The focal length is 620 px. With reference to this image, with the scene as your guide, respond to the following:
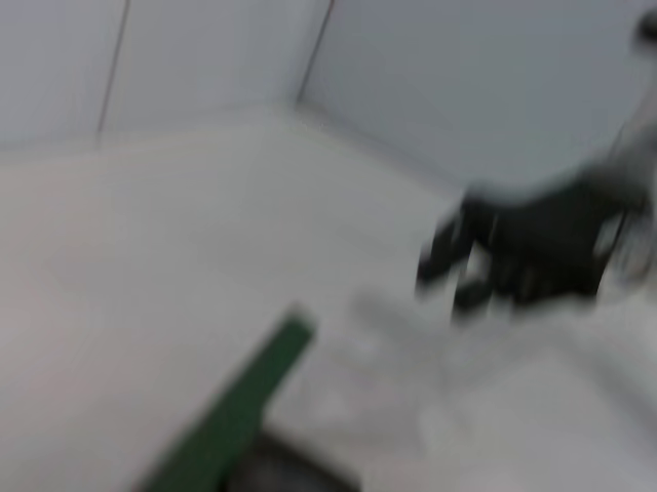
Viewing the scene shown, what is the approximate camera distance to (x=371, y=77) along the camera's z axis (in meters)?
0.941

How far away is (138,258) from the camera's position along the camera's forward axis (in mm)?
498

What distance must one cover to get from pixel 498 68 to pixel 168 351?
0.640 m

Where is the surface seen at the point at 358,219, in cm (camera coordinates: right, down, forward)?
(4.3, -3.4, 72.1)

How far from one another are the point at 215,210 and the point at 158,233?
0.277ft

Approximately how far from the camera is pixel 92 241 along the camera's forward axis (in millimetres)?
495

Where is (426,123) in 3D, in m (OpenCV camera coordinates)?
(0.155, -0.186, 0.929)

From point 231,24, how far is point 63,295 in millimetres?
415

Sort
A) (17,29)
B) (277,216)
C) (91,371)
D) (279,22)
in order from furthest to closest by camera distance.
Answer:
(279,22) → (277,216) → (17,29) → (91,371)

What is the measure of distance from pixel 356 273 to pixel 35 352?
312mm

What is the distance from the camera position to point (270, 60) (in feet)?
2.773

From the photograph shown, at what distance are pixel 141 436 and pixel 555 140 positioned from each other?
27.74 inches

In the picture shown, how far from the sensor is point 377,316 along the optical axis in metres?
0.554

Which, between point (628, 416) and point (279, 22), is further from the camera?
point (279, 22)

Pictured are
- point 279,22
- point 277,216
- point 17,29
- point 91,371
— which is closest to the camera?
point 91,371

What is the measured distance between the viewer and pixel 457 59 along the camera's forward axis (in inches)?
34.60

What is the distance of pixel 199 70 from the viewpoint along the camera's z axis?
711 mm

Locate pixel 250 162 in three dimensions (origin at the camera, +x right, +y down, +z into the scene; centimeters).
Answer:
(-8.5, -10.4, 75.2)

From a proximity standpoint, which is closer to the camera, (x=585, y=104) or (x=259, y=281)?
(x=259, y=281)

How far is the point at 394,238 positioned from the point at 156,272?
306 mm

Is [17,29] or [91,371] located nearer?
[91,371]

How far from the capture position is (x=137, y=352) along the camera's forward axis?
1.345ft

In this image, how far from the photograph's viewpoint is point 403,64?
913 millimetres
